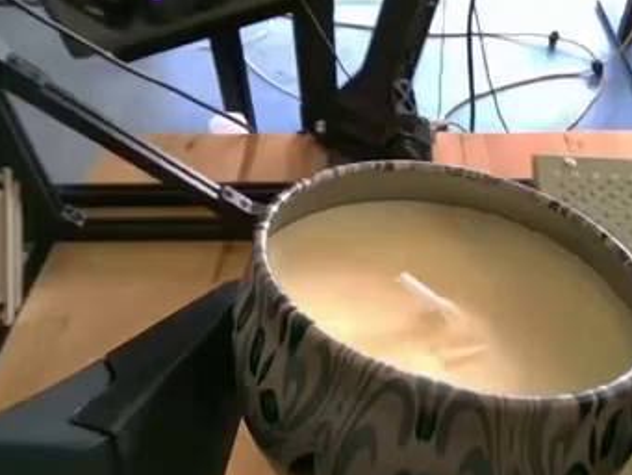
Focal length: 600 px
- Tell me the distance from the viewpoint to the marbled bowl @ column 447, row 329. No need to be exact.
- Its depth is about 9cm.
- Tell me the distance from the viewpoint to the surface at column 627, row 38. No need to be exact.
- Its depth is about 245cm.
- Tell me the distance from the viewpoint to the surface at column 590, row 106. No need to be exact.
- Its depth is about 221cm.
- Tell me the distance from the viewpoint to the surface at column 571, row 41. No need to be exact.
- Its depth is about 254cm.
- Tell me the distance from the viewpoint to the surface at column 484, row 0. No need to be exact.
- Its depth is about 283cm.
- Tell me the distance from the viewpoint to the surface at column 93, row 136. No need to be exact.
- Its depth is about 58cm.
